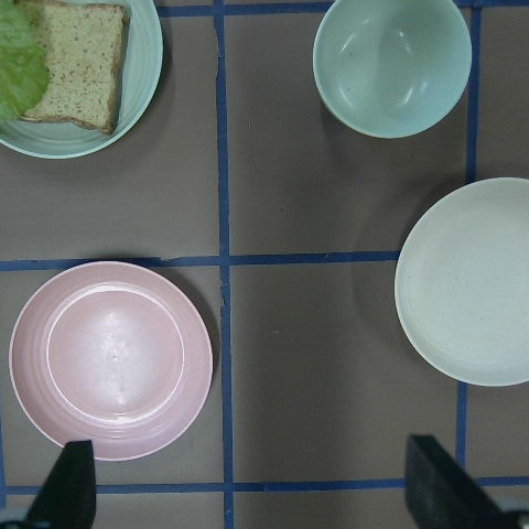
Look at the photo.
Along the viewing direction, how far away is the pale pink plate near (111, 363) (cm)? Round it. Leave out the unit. 53
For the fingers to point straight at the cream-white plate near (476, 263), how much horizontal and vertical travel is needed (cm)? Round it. 25 right; 2 up
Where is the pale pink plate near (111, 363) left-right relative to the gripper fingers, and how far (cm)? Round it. 11 left
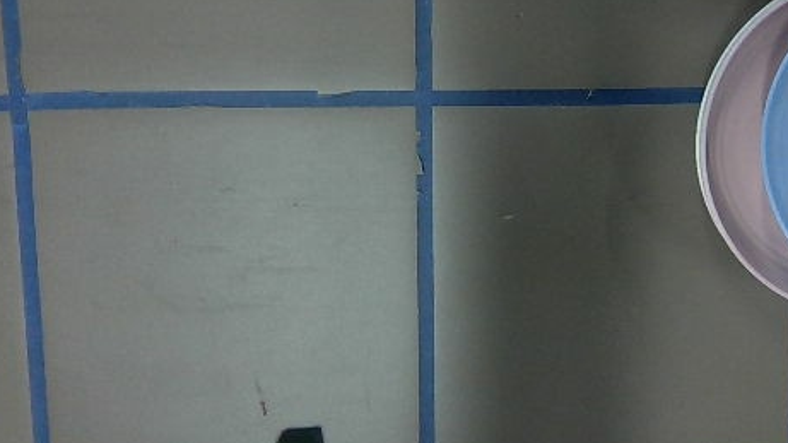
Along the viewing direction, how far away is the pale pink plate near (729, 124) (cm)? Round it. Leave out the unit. 48
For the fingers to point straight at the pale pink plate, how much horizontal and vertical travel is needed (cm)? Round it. 13 right; 4 up
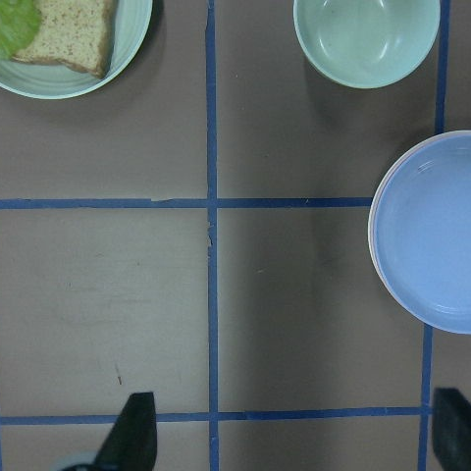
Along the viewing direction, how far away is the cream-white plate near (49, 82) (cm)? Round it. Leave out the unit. 45
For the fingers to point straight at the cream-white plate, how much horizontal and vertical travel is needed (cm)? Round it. 22 left; 18 up
